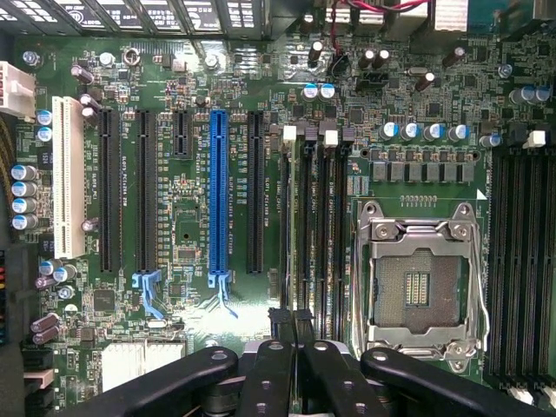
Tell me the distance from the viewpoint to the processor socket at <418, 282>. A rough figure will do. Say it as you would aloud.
Eight inches
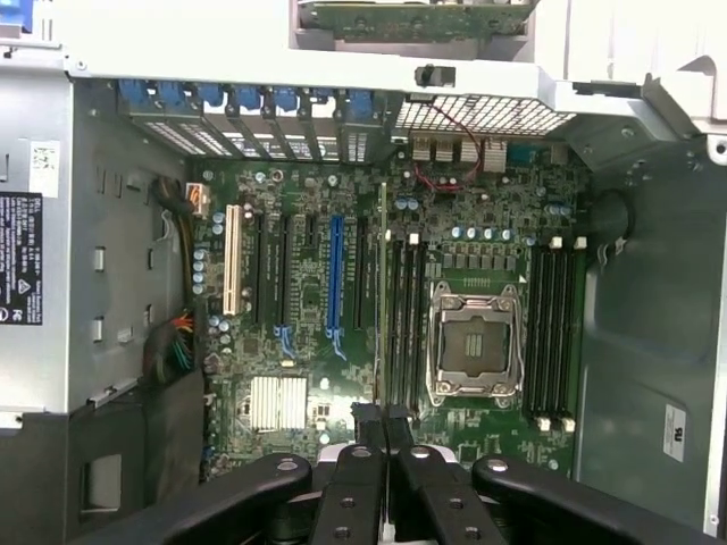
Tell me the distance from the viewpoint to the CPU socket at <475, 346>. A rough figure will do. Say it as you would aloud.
Fifteen inches
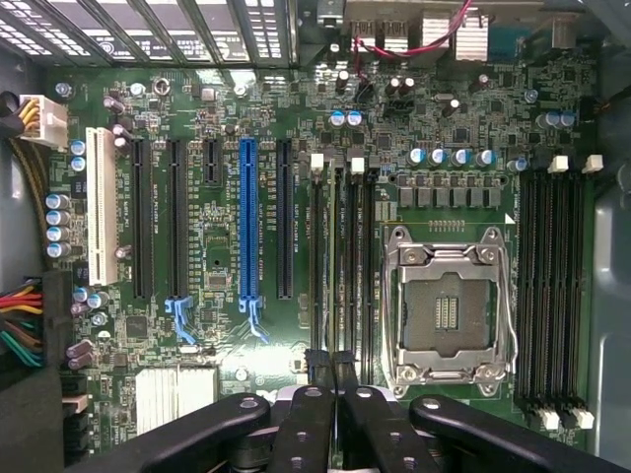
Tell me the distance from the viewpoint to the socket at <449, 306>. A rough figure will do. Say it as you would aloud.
Nine inches
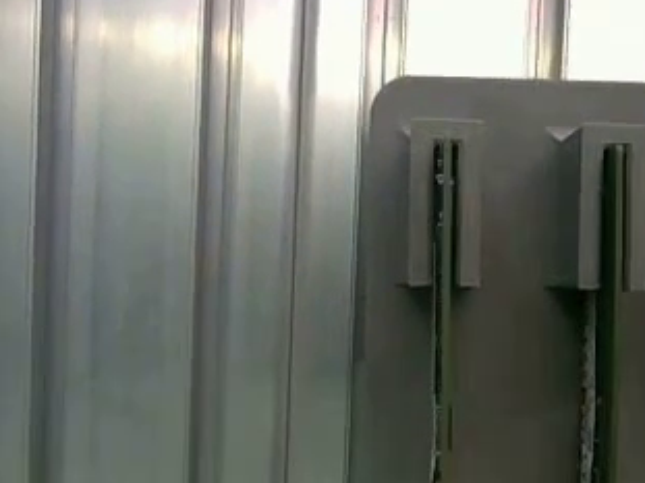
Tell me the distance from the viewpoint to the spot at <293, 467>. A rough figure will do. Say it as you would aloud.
Eight inches
